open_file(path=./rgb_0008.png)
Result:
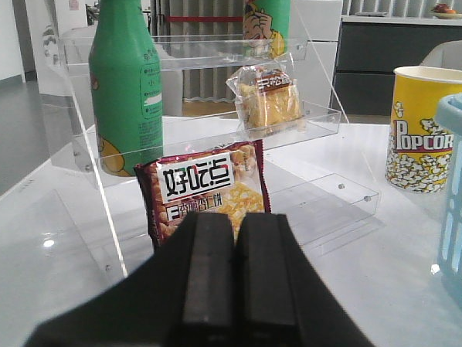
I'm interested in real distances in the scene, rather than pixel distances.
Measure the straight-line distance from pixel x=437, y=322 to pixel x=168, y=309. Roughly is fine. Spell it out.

Thirty-six centimetres

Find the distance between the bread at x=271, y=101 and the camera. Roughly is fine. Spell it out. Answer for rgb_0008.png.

Forty-seven centimetres

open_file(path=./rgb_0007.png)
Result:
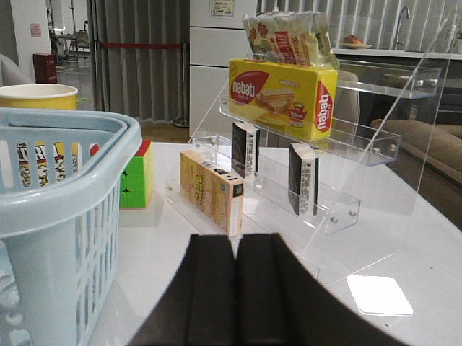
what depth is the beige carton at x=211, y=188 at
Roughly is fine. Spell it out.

Fifty-two centimetres

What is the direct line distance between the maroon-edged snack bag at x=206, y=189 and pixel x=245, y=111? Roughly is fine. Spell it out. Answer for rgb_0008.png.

Fifteen centimetres

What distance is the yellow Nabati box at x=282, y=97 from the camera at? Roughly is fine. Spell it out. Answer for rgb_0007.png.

Forty-nine centimetres

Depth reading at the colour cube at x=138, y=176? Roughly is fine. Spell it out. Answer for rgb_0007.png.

Fifty-six centimetres

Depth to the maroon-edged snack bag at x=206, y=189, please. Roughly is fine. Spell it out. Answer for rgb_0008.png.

Thirty-seven centimetres

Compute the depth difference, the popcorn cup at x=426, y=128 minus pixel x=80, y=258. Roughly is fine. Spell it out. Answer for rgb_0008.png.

Eleven centimetres

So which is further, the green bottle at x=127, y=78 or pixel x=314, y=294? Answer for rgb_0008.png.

The green bottle at x=127, y=78

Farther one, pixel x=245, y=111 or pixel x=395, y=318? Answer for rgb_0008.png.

Pixel x=245, y=111

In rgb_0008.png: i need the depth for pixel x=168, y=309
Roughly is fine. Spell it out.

Seven centimetres

